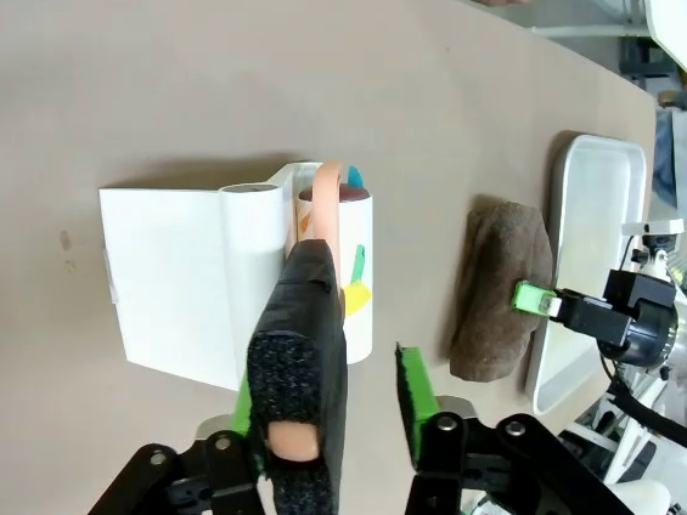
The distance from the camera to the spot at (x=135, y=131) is 8.4 inches.
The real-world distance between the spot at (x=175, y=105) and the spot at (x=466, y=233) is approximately 10.7 inches.
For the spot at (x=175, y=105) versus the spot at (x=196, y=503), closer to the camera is the spot at (x=196, y=503).
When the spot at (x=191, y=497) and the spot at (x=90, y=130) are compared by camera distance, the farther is the spot at (x=90, y=130).
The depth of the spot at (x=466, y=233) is 15.3 inches.
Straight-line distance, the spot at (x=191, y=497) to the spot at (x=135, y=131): 7.5 inches.
